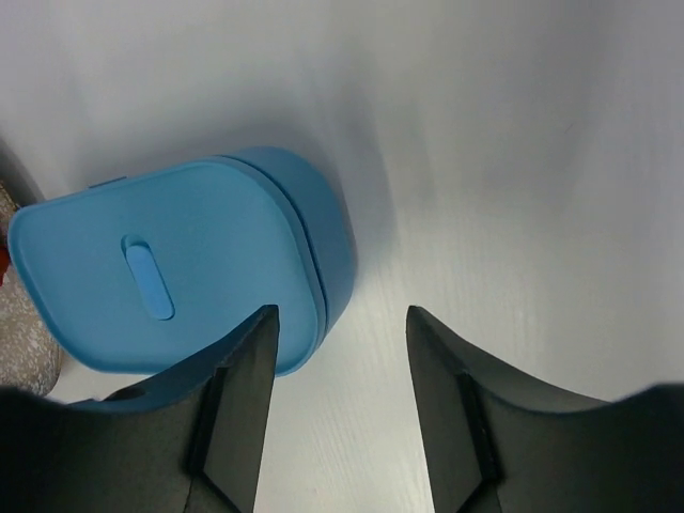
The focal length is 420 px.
Prompt: Please give distance of pixel column 202, row 79 from pixel column 284, row 392.
(A) 97 mm (B) 187 mm
Response: (B) 187 mm

Prompt: Pixel column 220, row 275 or pixel column 468, row 422, farther from camera?
(A) pixel column 468, row 422 (B) pixel column 220, row 275
Response: (B) pixel column 220, row 275

Prompt: Of pixel column 202, row 79 and pixel column 346, row 371, which has the smaller depth?
(A) pixel column 202, row 79 (B) pixel column 346, row 371
Response: (A) pixel column 202, row 79

Prompt: Which is at a greater distance from the camera, pixel column 27, row 49 or pixel column 466, row 139?
(A) pixel column 466, row 139 (B) pixel column 27, row 49
Response: (B) pixel column 27, row 49

